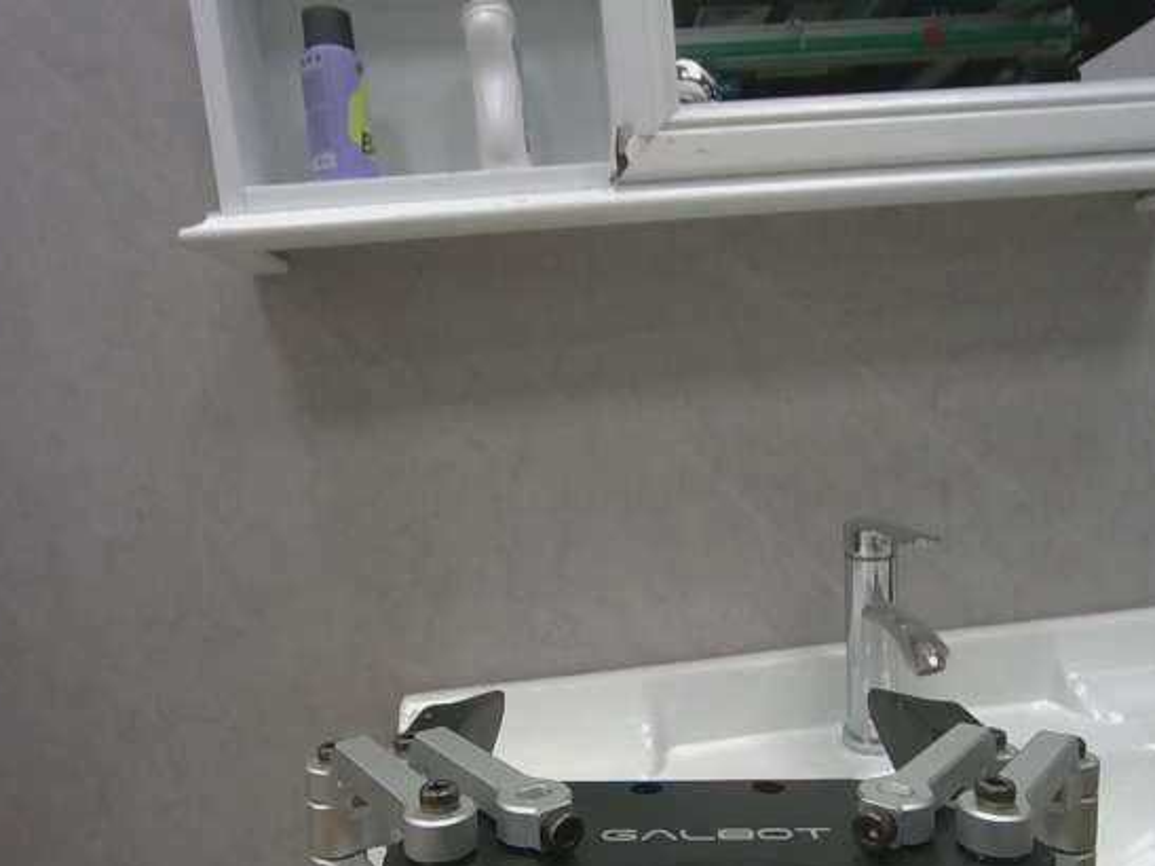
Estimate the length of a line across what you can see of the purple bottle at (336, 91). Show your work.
Actual size ≈ 4.2 cm
Edge pixels: (305, 95), (366, 89)
Size in the image = √((366 - 305)² + (95 - 89)²) = 61 px
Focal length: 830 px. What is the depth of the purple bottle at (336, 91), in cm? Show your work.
Depth = focal length · actual size / size in the image = 830 · 4.2 / 61 = 57.1 cm
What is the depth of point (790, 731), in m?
0.727
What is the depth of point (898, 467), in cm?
73.9
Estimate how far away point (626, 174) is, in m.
0.575
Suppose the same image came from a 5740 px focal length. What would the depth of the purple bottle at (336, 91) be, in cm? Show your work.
Depth = focal length · actual size / size in the image = 5740 · 4.2 / 61 = 395.2 cm
